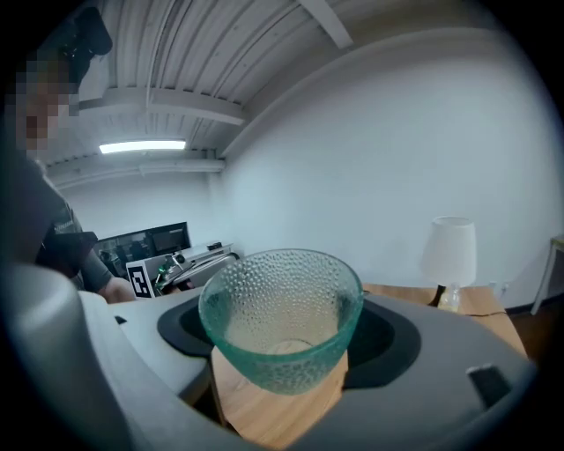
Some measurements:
* **camera-nearest of the surface at [280, 132] and the surface at [357, 151]:** The surface at [357, 151]
* **deeper object, the surface at [286, 173] vs the surface at [169, 175]:** The surface at [169, 175]
* **far object the surface at [354, 247] vs the surface at [196, 210]:** The surface at [196, 210]
* **distance camera to the surface at [174, 237]:** 2.52 m
